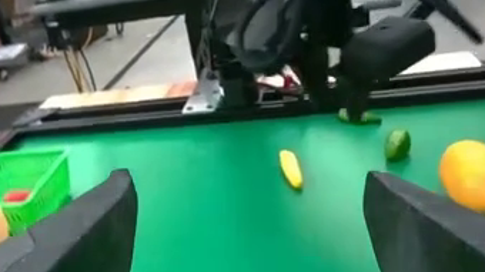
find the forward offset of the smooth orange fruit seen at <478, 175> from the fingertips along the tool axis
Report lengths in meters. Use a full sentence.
For the fingertips to be even with the smooth orange fruit seen at <478, 175>, the arm must advance 0.251 m.
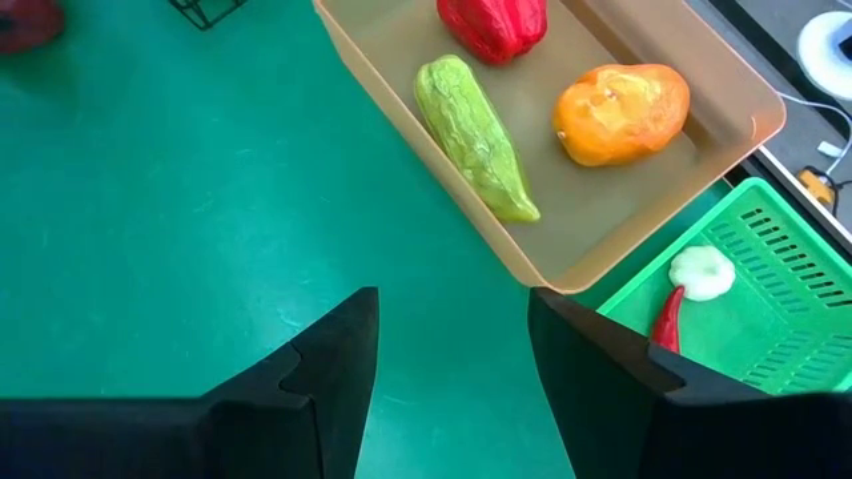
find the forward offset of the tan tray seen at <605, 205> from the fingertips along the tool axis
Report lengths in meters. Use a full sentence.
For the fingertips to be even with the tan tray seen at <605, 205>, the arm must advance 0.196 m.
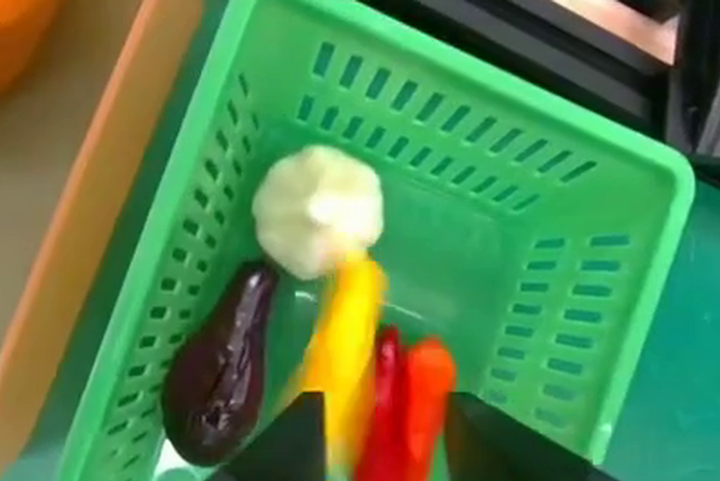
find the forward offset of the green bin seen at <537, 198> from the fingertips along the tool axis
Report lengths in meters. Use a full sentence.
For the fingertips to be even with the green bin seen at <537, 198>, the arm must advance 0.075 m.
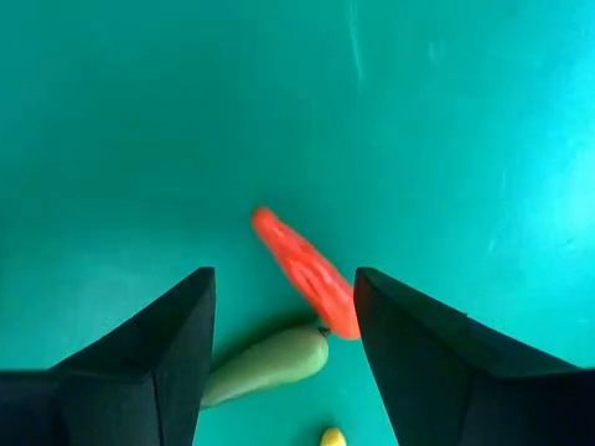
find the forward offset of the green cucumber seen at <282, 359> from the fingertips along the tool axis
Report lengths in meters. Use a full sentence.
For the fingertips to be even with the green cucumber seen at <282, 359>, the arm must advance 0.015 m.
